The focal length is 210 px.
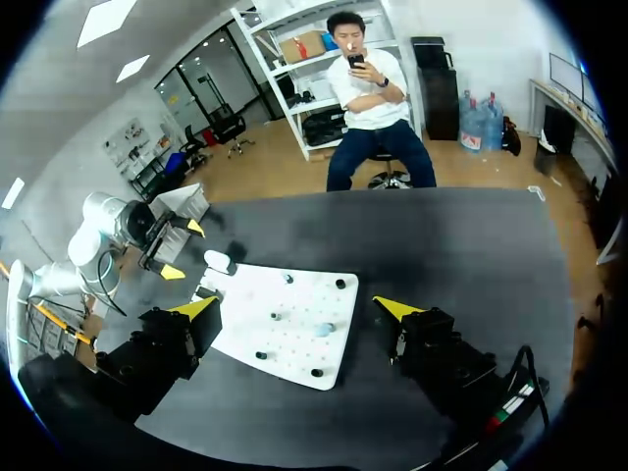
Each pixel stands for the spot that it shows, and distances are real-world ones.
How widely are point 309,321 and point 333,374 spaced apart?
0.260 ft

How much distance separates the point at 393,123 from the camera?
100.3 cm

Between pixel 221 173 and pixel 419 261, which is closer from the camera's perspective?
pixel 419 261

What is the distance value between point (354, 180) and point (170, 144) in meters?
4.254

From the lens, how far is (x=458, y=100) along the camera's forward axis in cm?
117.4

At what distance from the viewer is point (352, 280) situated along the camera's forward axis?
271mm

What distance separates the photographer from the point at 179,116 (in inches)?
143.79

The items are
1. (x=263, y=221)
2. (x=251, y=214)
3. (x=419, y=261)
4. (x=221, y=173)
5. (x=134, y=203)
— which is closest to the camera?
(x=419, y=261)

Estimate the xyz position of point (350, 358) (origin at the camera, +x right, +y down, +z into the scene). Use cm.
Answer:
(5.8, 15.5, 20.8)

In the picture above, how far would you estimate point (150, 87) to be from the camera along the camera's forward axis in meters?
2.852

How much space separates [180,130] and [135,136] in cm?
120.4

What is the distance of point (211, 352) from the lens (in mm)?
270

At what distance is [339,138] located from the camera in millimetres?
1825

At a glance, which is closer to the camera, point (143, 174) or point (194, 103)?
point (143, 174)

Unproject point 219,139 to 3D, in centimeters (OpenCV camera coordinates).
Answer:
(-134.3, -143.7, 295.3)

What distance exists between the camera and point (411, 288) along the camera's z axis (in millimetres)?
235

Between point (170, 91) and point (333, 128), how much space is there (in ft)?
13.441

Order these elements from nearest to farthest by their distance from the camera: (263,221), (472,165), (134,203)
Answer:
1. (134,203)
2. (263,221)
3. (472,165)

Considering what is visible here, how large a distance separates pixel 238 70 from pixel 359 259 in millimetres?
5216

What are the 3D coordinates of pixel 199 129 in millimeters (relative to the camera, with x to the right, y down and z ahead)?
(-2422, -2352, 4065)

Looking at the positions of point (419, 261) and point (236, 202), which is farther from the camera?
point (236, 202)

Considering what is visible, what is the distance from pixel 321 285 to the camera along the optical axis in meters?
0.285

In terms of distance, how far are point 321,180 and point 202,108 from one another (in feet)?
12.602
